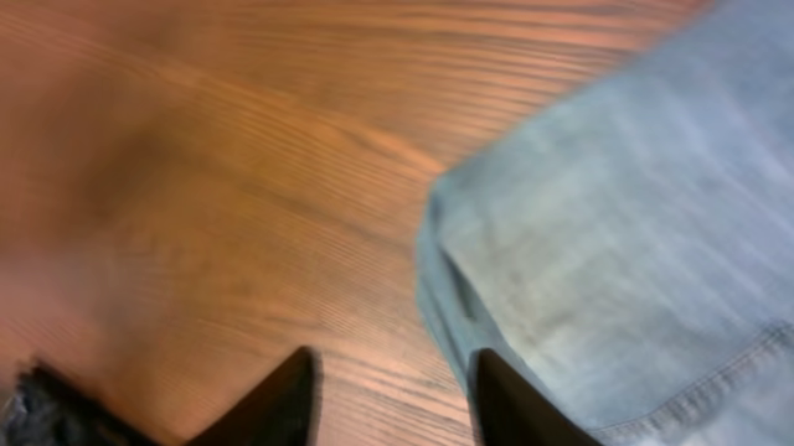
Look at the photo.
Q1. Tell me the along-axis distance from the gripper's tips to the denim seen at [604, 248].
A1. The denim seen at [604, 248]: 159 millimeters.

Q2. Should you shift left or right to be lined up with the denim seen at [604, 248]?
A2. Going by the photo, right.

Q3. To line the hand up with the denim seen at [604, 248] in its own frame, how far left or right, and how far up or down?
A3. Go 137 millimeters to the right and 53 millimeters down.

